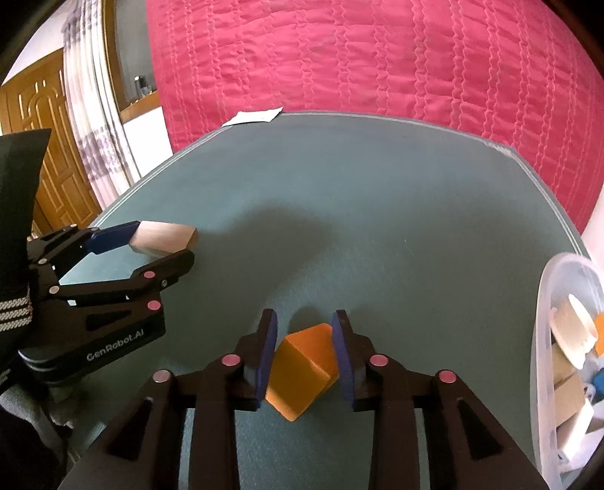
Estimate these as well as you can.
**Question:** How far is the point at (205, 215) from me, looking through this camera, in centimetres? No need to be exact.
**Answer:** 23

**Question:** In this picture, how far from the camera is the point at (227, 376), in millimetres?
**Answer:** 66

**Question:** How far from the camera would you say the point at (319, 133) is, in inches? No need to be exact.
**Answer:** 15

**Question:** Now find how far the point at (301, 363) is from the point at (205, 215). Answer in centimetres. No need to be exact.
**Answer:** 20

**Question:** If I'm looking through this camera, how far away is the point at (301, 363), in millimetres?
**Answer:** 94

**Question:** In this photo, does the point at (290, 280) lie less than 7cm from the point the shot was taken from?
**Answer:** No.

